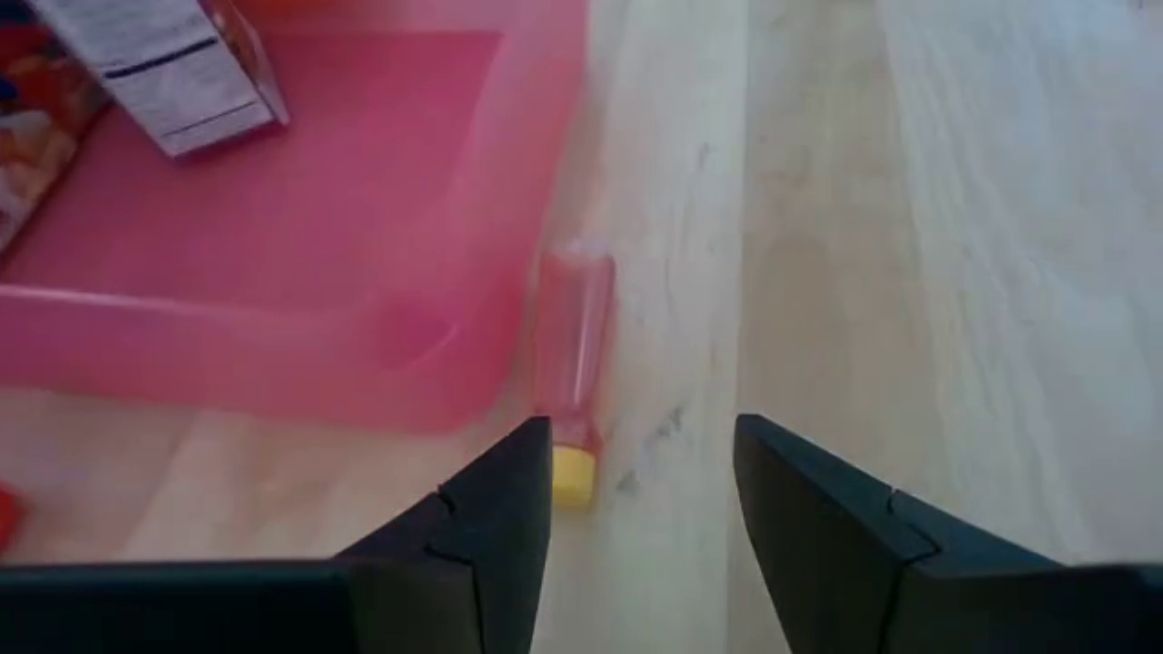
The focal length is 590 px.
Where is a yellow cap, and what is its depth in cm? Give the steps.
Location: (575, 476)
Endpoints: (574, 447), (574, 509)
Apparent span = 509 - 447 = 62 px
Real span ≈ 1.4 cm
Depth = focal length * real span / apparent span = 590 * 1.4 / 62 = 13.3 cm
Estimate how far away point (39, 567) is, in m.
0.036
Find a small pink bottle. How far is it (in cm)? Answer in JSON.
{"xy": [575, 364], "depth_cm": 15.0}
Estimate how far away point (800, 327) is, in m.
0.154
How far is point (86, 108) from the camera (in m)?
0.218
